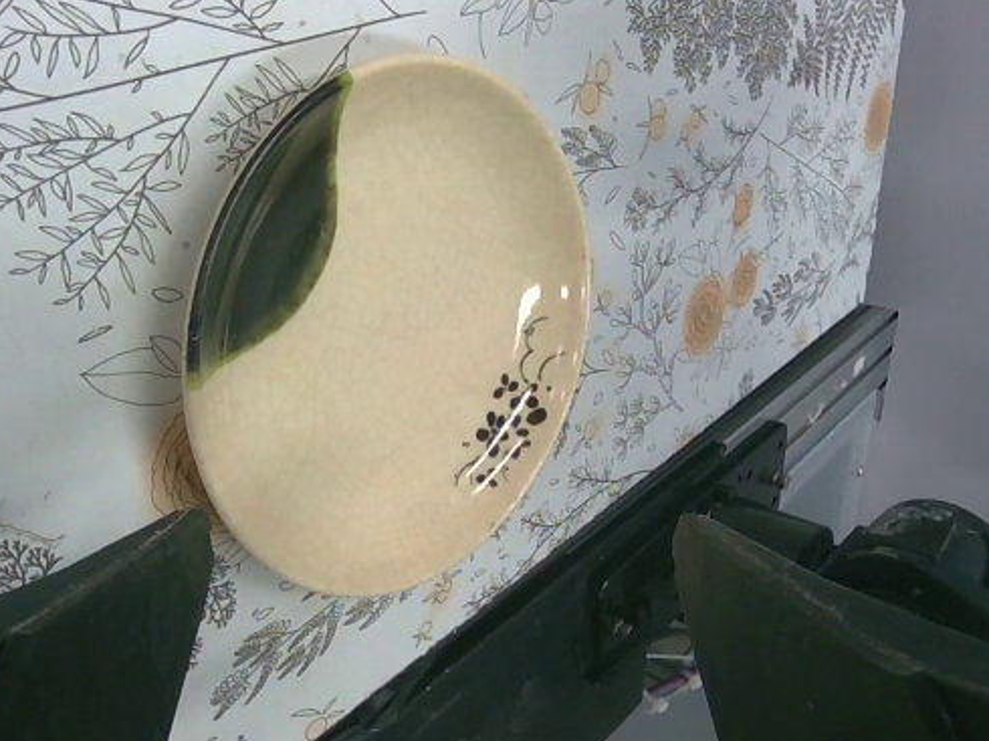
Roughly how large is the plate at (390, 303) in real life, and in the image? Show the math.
Physical span ~ 14.5 cm
Edges: (322, 589), (454, 60)
Span in the image = sqrt((454 - 322)**2 + (589 - 60)**2) = 545 px
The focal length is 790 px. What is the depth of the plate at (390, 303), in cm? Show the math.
Distance = focal length * physical span / span in the image = 790 * 14.5 / 545 = 21.0 cm
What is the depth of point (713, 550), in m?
0.130
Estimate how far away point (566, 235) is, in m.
0.262
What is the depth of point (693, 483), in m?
0.419
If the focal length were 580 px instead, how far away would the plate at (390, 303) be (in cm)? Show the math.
Distance = focal length * physical span / span in the image = 580 * 14.5 / 545 = 15.4 cm
